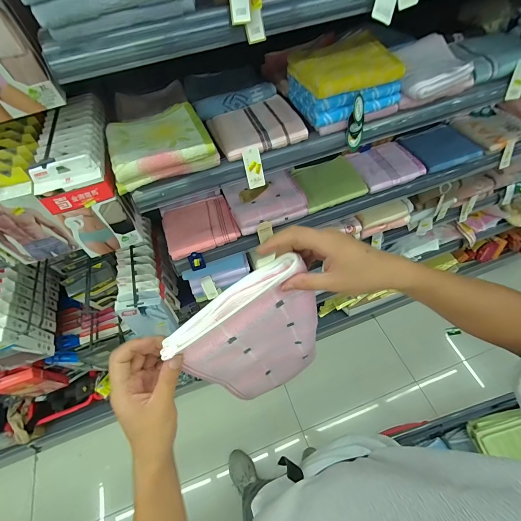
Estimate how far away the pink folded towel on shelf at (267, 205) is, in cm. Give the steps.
Edges: (231, 212), (301, 190)
Physical span ≈ 20.4 cm
Span in pixels = √((301 - 231)² + (212 - 190)²) = 73 px
Focal length ≈ 290 px
Depth = focal length × physical span / span in pixels = 290 × 20.4 / 73 = 81.0 cm
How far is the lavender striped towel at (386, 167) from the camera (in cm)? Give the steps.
Edges: (346, 155), (426, 172)
Physical span ≈ 25.3 cm
Span in pixels = √((426 - 346)² + (172 - 155)²) = 82 px
Depth = focal length × physical span / span in pixels = 290 × 25.3 / 82 = 89.5 cm
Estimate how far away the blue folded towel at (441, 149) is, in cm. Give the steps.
Edges: (397, 141), (484, 153)
Physical span ≈ 28.1 cm
Span in pixels = √((484 - 397)² + (153 - 141)²) = 88 px
Depth = focal length × physical span / span in pixels = 290 × 28.1 / 88 = 92.6 cm
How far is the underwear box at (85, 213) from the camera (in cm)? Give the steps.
Edges: (37, 196), (143, 241)
Physical span ≈ 22.3 cm
Span in pixels = √((143 - 37)² + (241 - 196)²) = 115 px
Depth = focal length × physical span / span in pixels = 290 × 22.3 / 115 = 56.2 cm
